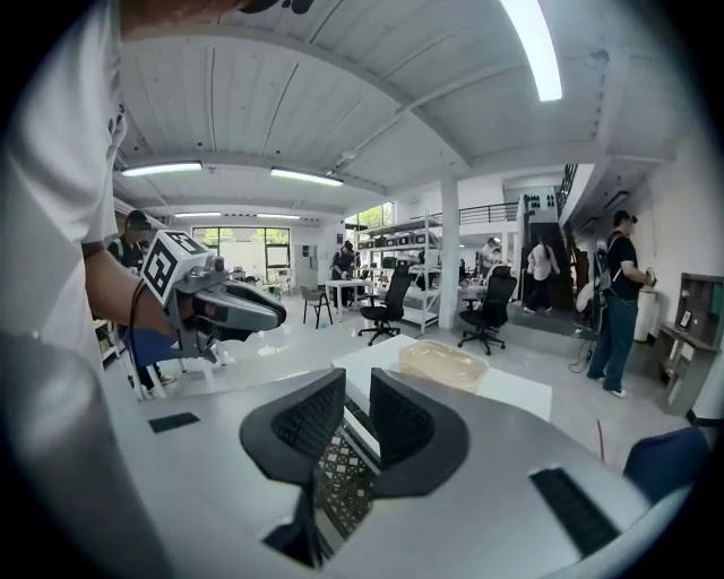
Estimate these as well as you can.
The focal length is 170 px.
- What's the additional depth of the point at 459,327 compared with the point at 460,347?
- 0.62 m
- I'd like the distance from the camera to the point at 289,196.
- 3.81 m
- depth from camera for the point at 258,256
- 5.12 m
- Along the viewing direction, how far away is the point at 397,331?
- 2.67 m
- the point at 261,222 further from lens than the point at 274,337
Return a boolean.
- true
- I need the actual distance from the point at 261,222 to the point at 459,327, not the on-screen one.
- 6.08 m
